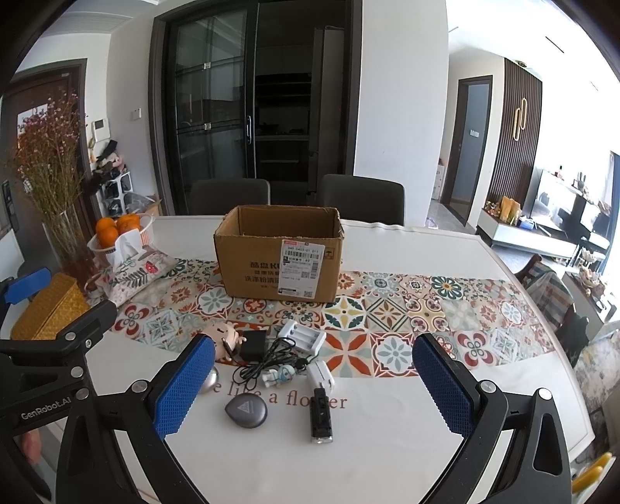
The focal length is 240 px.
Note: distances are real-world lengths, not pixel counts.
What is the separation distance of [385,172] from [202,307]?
145.9 cm

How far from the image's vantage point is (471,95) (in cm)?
232.8

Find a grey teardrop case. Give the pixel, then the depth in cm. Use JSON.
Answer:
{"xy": [245, 411], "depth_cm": 27.4}

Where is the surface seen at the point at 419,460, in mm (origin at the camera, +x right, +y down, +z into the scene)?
(149, 273, 230)

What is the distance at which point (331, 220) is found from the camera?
540 mm

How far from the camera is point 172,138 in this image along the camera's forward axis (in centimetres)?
147.2

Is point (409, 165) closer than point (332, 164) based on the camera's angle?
Yes

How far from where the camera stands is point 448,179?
10.497 ft

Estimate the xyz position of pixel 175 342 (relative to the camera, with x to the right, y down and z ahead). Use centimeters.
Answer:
(-26.3, 14.4, 38.6)

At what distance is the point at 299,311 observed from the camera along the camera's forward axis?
18.68 inches

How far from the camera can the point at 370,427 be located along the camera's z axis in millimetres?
284

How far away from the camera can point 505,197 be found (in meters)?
1.905

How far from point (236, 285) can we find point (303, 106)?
339.3 cm

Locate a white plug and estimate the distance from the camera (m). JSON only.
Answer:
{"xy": [321, 374], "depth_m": 0.314}

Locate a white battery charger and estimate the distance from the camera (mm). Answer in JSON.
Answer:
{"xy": [302, 336], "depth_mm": 414}

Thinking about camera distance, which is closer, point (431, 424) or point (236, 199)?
point (431, 424)

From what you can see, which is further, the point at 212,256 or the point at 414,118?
the point at 414,118

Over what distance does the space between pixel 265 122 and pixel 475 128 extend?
10.911 ft

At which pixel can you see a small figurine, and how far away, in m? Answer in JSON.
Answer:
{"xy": [279, 375], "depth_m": 0.332}

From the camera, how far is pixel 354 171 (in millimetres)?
1510

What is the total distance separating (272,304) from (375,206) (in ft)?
2.199
